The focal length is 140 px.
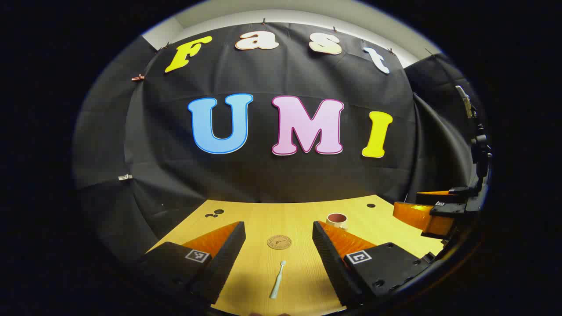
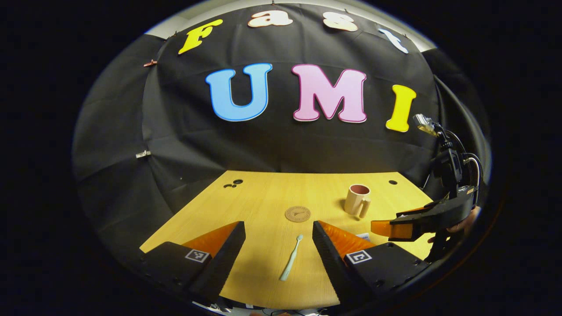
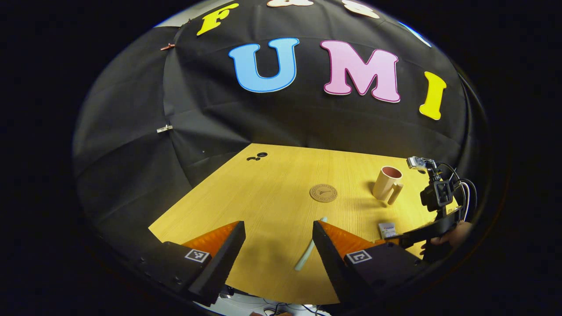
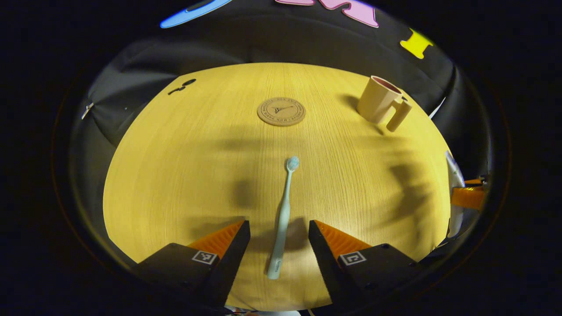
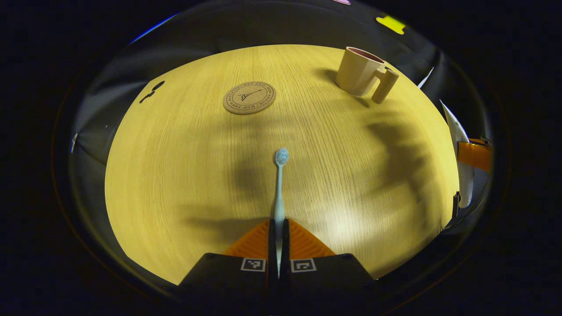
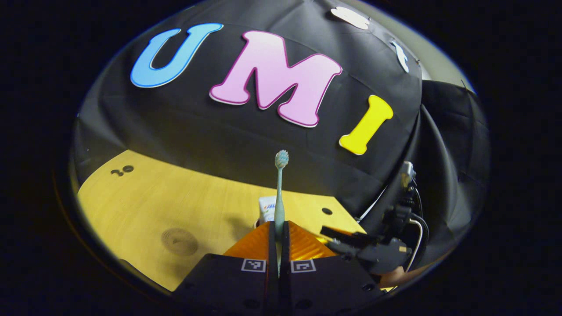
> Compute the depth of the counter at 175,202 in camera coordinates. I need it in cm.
30.5
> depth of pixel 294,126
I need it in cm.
46.6
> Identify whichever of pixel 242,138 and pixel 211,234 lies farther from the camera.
pixel 242,138
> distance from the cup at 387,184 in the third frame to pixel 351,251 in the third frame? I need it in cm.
35.4
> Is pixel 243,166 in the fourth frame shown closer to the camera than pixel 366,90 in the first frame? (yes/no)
Yes.
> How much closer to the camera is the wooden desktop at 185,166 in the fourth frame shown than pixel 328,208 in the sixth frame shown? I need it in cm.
38.1
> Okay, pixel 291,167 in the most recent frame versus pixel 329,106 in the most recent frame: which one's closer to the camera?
pixel 329,106 in the most recent frame
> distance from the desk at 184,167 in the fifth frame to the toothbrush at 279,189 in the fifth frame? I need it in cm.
13.3
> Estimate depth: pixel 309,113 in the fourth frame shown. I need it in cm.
24.4
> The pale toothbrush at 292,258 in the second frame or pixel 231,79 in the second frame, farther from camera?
pixel 231,79 in the second frame
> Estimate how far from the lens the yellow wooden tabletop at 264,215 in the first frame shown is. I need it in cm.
62.2
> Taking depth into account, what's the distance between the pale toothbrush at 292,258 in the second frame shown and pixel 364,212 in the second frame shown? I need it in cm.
26.7
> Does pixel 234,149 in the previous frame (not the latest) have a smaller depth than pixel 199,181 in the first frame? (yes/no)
Yes.
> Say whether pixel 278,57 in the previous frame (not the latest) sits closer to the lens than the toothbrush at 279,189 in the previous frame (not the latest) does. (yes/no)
No.
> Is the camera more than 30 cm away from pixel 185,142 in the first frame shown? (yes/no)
Yes.
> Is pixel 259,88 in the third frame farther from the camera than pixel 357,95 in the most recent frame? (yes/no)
Yes.
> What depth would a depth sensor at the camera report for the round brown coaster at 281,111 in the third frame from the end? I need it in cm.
24.0
